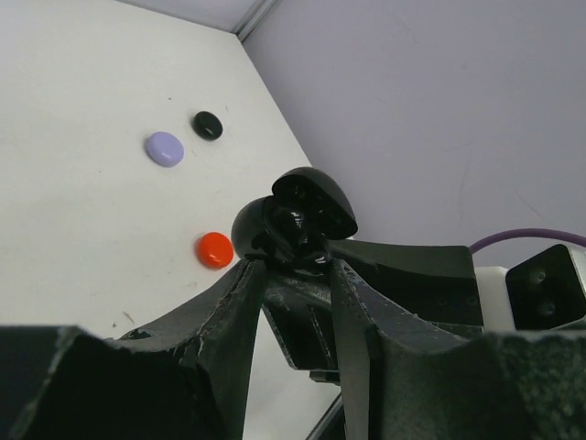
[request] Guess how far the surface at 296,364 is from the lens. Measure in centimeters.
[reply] 19.5cm
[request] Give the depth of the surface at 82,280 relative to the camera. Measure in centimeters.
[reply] 34.7cm
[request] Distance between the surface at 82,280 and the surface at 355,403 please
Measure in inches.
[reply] 13.5in
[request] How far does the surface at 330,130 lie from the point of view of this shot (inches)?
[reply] 30.0in
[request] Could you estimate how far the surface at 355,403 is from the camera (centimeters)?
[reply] 8.6cm
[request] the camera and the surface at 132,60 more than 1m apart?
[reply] No
